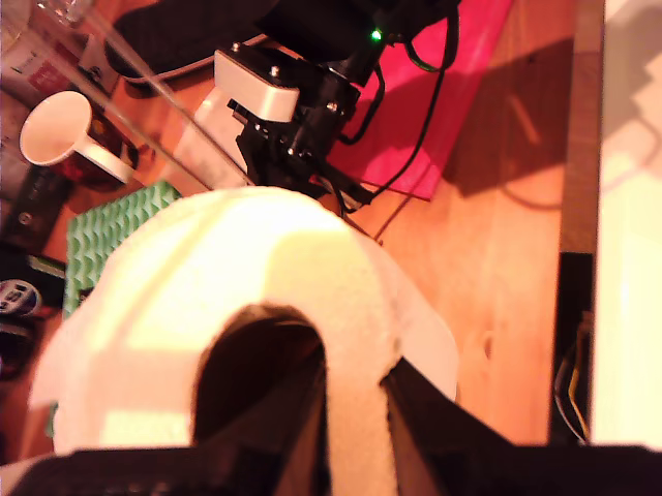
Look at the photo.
Looking at the picture, what's the actual width of the mug at [67, 138]? Answer in mm.
~72 mm

If I drew a straight line from the pink sheet at [383, 152] to the mug at [67, 138], how long would it be? Answer in mm.
~310 mm

Where along the depth axis is the mug at [67, 138], counting from the camera? Answer in mm.
~464 mm

How far into the scene is the pink sheet at [383, 152], counting from the camera? Answer in mm.
~440 mm

